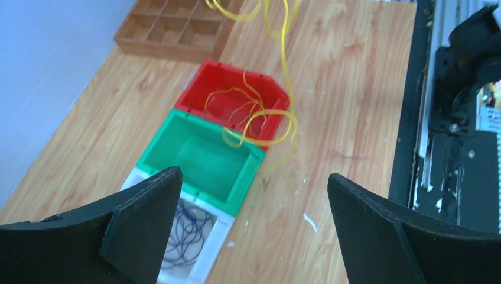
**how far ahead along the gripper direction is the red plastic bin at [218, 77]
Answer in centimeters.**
Estimated 34.8 centimeters.

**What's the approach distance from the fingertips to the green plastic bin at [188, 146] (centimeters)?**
Looks like 24.0 centimeters.

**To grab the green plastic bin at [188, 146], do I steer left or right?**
left

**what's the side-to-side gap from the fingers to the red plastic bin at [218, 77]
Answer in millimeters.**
79 millimeters left to line up with the red plastic bin at [218, 77].

